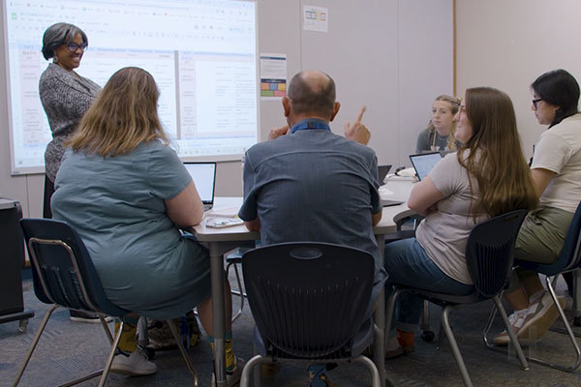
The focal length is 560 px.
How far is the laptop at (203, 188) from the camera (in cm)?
263.1
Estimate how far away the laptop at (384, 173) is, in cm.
316.8
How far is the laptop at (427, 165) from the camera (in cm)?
319.3
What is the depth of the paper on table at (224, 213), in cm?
234.6
